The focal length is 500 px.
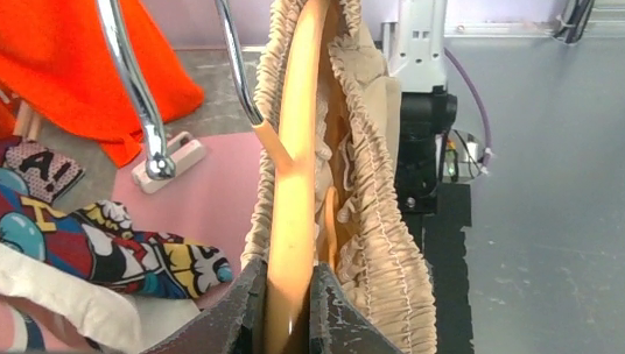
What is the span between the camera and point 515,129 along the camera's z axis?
2.344 ft

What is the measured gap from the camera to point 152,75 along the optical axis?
729 millimetres

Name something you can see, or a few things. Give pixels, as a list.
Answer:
- hanger [294, 161]

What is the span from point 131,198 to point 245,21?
386 mm

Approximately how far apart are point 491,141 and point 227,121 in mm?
389

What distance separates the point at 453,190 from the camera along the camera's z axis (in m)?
0.659

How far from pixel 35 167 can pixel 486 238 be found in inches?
24.31

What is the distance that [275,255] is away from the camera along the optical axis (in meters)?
0.122

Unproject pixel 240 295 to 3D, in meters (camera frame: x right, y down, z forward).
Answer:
(-0.016, 0.026, 0.109)

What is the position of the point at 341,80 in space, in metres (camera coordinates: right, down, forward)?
(0.011, -0.038, 0.202)

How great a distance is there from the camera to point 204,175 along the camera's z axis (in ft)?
2.363

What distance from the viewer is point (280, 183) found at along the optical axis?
134mm

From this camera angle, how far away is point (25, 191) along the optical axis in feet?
2.298

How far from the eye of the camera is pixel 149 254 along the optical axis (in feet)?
1.837

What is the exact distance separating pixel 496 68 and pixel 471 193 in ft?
0.827

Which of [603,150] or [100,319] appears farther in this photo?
[603,150]

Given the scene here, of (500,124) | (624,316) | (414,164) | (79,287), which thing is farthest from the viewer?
(500,124)

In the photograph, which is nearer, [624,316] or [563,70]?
[624,316]
